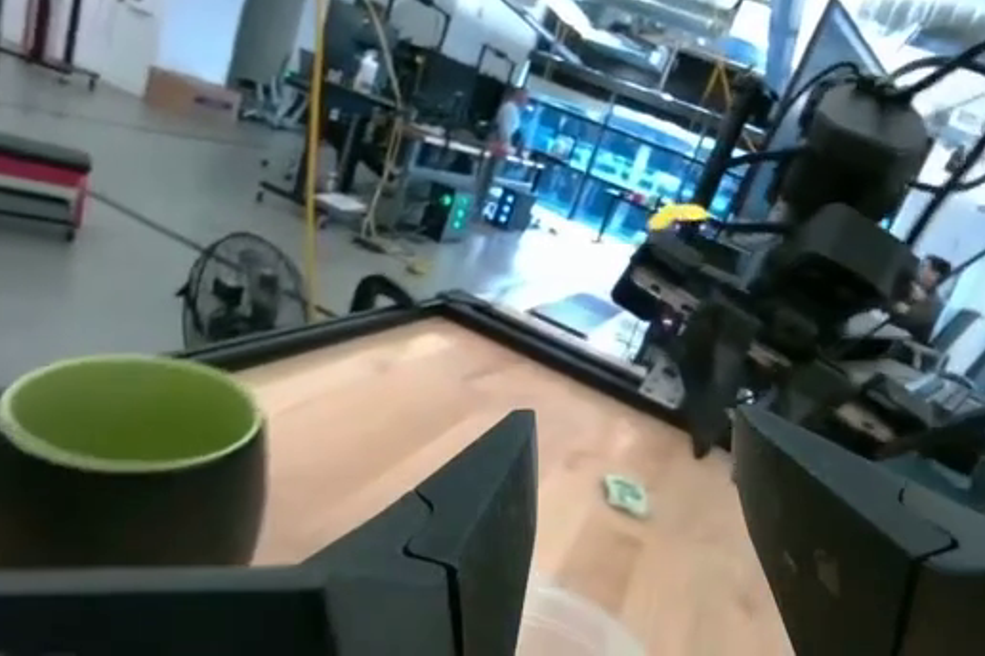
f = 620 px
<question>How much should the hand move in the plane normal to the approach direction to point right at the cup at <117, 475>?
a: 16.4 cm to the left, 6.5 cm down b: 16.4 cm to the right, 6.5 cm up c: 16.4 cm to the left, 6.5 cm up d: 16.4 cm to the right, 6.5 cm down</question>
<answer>a</answer>
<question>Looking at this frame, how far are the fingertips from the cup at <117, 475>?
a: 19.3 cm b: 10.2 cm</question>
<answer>a</answer>
